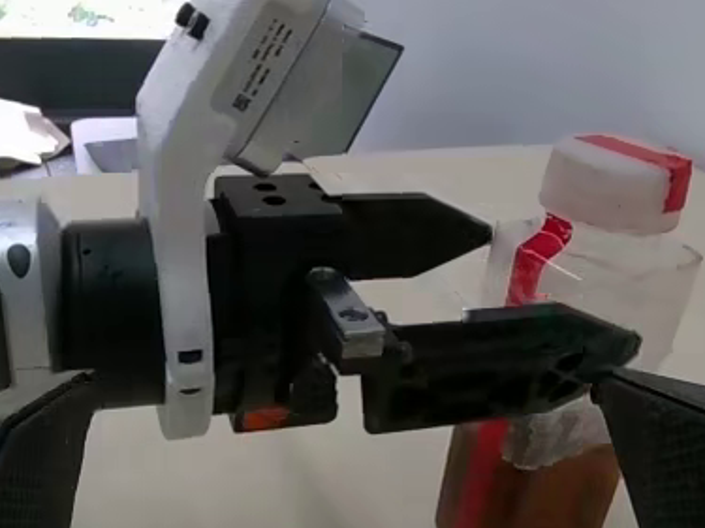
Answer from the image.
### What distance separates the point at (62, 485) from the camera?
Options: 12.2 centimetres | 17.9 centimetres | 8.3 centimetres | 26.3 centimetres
8.3 centimetres

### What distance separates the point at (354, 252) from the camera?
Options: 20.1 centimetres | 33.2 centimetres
20.1 centimetres

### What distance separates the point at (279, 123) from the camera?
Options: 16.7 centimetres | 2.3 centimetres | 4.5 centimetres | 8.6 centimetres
16.7 centimetres

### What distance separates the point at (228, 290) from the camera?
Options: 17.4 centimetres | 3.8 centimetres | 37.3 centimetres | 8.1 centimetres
17.4 centimetres

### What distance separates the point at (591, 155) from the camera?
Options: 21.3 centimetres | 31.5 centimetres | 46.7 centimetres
21.3 centimetres

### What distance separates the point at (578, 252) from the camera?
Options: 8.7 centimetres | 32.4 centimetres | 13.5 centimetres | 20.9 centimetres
20.9 centimetres

